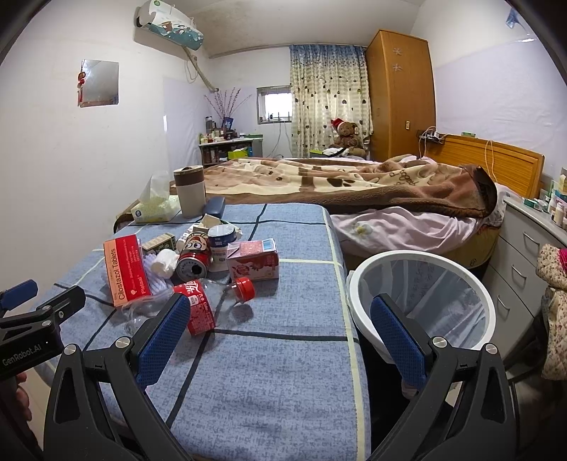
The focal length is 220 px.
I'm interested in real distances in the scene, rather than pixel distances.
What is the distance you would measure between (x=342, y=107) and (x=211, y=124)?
1.708 metres

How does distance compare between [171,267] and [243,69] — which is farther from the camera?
[243,69]

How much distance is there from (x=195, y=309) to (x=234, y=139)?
2.596 meters

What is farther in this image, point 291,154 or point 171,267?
point 291,154

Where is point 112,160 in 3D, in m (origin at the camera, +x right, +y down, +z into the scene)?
(-1.211, -0.551, 1.192)

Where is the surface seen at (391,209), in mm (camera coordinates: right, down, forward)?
(386, -88, 670)

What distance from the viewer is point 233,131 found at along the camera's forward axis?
8.508 feet

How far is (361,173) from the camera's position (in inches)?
43.70

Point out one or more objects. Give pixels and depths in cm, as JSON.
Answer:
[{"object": "bottle", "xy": [198, 305], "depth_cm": 20.3}, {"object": "white bin", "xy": [425, 301], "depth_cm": 33.4}, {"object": "brown blanket", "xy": [354, 184], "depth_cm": 97.9}]

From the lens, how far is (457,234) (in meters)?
0.573

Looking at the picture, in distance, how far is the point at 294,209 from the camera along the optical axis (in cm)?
56.8

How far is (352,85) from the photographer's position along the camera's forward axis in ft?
7.043

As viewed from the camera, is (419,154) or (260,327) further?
(419,154)

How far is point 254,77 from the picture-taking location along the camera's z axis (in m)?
2.335

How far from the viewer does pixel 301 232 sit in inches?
17.50

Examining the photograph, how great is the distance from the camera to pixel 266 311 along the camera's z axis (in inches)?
10.18

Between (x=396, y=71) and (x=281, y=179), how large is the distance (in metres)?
1.738

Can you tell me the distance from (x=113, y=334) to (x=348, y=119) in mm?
2910
